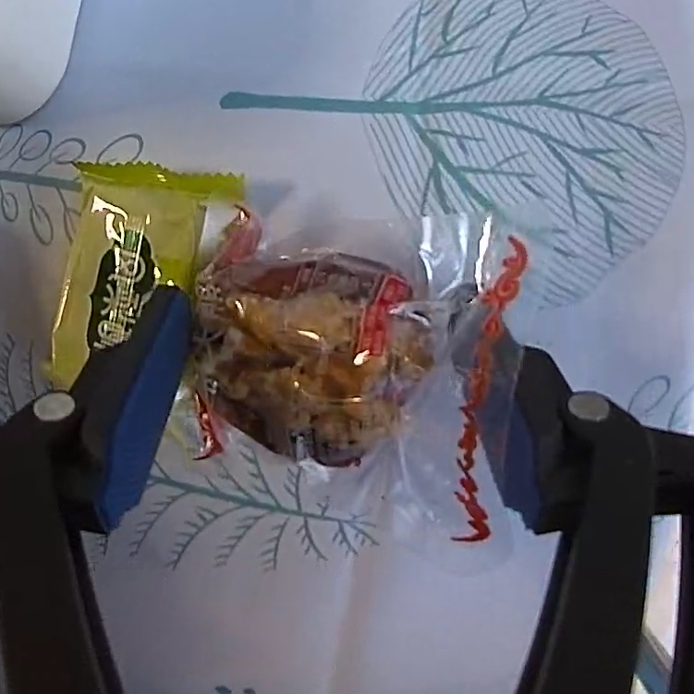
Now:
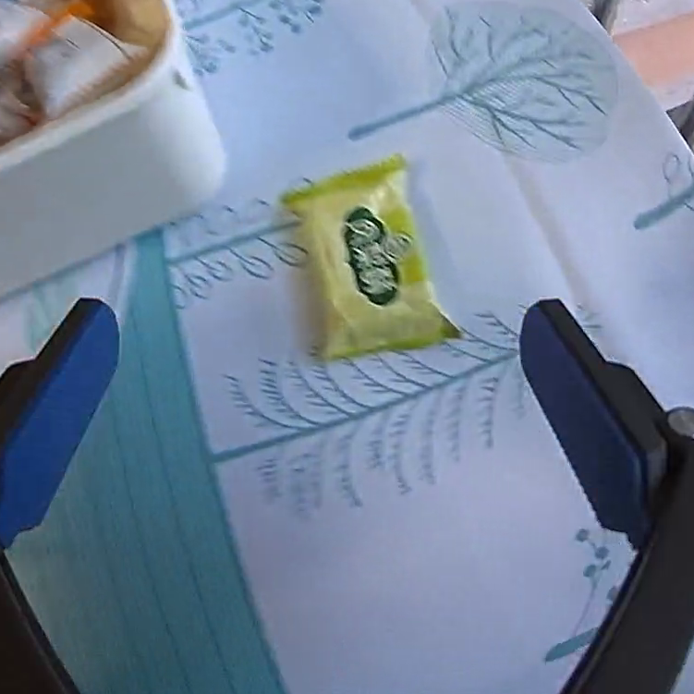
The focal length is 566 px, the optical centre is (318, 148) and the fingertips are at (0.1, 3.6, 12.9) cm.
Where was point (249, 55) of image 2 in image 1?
out of view
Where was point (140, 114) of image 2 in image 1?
out of view
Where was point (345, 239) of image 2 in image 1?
[102, 264]
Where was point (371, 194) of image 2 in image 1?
[167, 220]
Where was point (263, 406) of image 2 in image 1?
out of view
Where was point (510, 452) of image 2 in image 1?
[189, 588]
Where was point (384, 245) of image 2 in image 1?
[138, 298]
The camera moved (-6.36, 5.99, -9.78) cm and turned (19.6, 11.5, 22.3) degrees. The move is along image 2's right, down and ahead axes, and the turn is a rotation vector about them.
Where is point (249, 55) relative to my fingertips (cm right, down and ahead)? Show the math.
In image 1: out of view, so can't triangulate
Depth by eye: about 27.2 cm
Right of the camera = (x - centre x) * depth / focal length = (249 - 318) * 27.2 / 566 = -3.3 cm
Down from the camera = (y - centre y) * depth / focal length = (55 - 148) * 27.2 / 566 = -4.5 cm
Offset = (right, down, depth) - fingertips = (-3.3, -4.5, 27.2) - (0.1, 3.6, 12.9) = (-3.4, -8.1, 14.3) cm
Between the fingers? no
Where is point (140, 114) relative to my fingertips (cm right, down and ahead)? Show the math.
In image 1: out of view, so can't triangulate
Depth by eye: about 16.0 cm
Right of the camera: about -5.2 cm
Down from the camera: about -1.0 cm
Offset = (right, down, depth) - fingertips = (-5.2, -1.0, 16.0) - (0.1, 3.6, 12.9) = (-5.3, -4.6, 3.1) cm
Between the fingers? no
